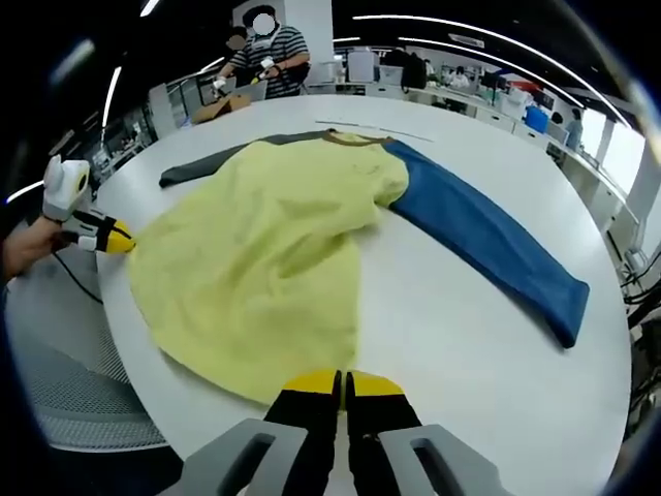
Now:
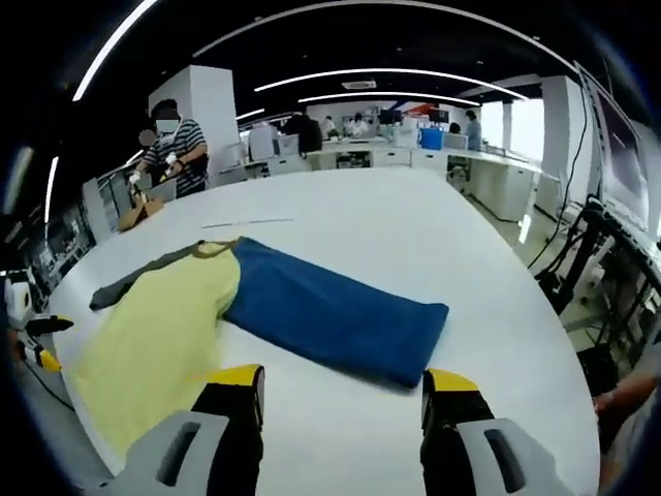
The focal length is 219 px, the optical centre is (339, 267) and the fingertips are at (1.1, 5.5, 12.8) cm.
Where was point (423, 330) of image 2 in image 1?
[575, 300]
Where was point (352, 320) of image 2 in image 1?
[531, 266]
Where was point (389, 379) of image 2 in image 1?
[552, 329]
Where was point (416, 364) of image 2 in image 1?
[574, 327]
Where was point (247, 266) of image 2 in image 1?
[411, 166]
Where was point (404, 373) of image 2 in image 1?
[569, 331]
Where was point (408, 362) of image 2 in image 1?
[571, 323]
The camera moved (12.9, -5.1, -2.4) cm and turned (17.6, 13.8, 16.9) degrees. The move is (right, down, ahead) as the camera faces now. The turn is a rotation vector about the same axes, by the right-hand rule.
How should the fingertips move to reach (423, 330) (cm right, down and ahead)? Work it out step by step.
In image 1: (575, 300)
Lens distortion: too large to triangulate
Depth by eye ≈ 18.8 cm
Right of the camera ≈ 7.8 cm
Down from the camera ≈ 5.8 cm
From the fingertips = (right, down, depth) - fingertips = (7.8, 5.8, 18.8) - (1.1, 5.5, 12.8) = (6.7, 0.3, 6.0) cm
Between the fingers? no
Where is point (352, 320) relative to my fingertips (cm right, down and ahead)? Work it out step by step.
In image 1: (531, 266)
Lens distortion: too large to triangulate
Depth by eye ≈ 21.4 cm
Right of the camera = (x - centre x) · depth / focal length = (352 - 339) · 21.4 / 219 = 1.3 cm
Down from the camera = (y - centre y) · depth / focal length = (320 - 267) · 21.4 / 219 = 5.2 cm
From the fingertips = (right, down, depth) - fingertips = (1.3, 5.2, 21.4) - (1.1, 5.5, 12.8) = (0.2, -0.3, 8.6) cm
Between the fingers? no
